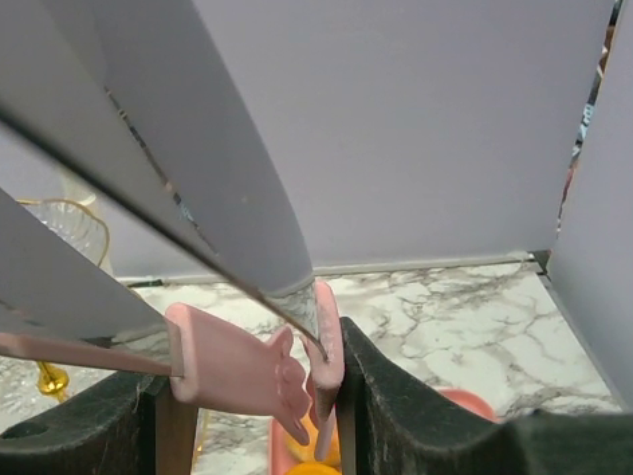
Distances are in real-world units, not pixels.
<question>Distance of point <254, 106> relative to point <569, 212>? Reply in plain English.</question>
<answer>Around 43.1 cm, point to point.</answer>
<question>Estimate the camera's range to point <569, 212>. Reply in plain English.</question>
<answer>Roughly 70.4 cm from the viewpoint.</answer>
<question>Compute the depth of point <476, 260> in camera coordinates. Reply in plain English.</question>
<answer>The camera is 73.3 cm from point <476, 260>.</answer>
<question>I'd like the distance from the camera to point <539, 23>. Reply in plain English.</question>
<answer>It's 58.5 cm away.</answer>
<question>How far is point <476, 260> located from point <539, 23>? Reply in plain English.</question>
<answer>Close to 30.3 cm.</answer>
